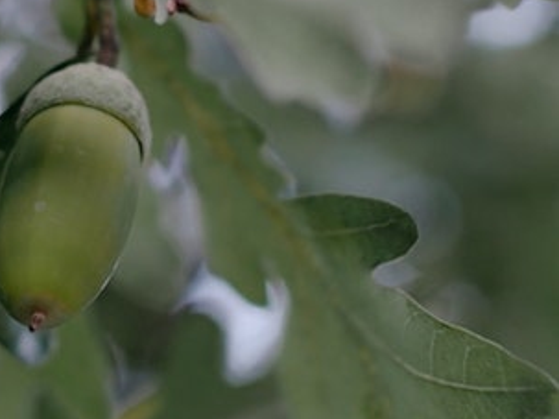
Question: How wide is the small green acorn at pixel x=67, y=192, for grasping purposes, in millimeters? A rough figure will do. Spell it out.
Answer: Fourteen millimetres.

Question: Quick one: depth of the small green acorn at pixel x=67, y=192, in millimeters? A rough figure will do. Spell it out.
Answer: Two hundred seventy-one millimetres.

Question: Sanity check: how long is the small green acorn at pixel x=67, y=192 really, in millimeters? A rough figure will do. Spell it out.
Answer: Twenty-eight millimetres.

